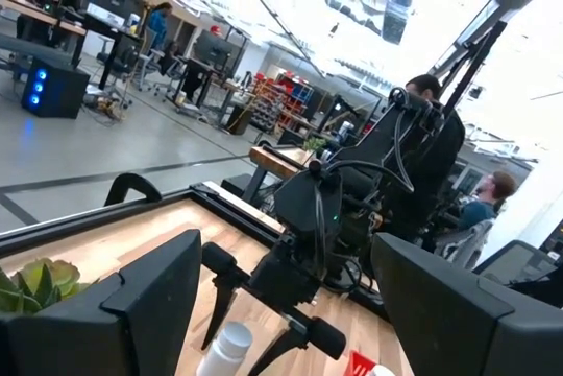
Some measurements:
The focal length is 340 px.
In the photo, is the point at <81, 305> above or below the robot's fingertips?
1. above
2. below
2
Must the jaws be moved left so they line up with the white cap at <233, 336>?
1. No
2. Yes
2
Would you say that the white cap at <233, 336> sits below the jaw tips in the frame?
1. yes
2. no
1
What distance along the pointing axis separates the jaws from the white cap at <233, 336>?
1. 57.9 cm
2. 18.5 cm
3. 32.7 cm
2
